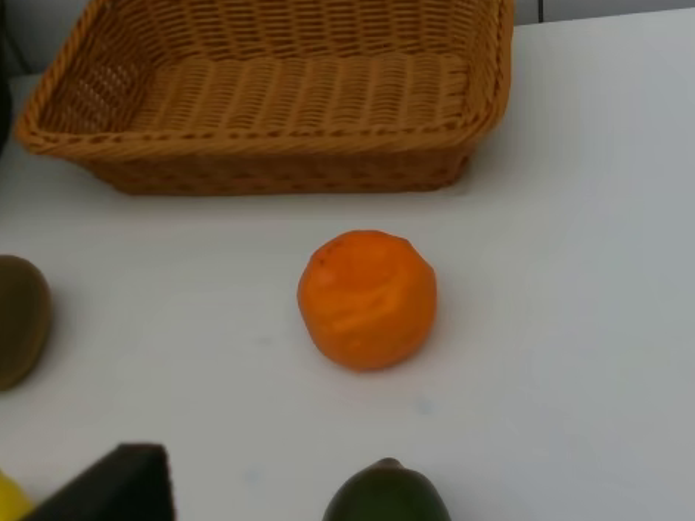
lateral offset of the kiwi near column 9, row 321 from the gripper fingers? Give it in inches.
9.1 inches to the left
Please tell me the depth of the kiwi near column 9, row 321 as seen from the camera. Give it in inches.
18.3 inches
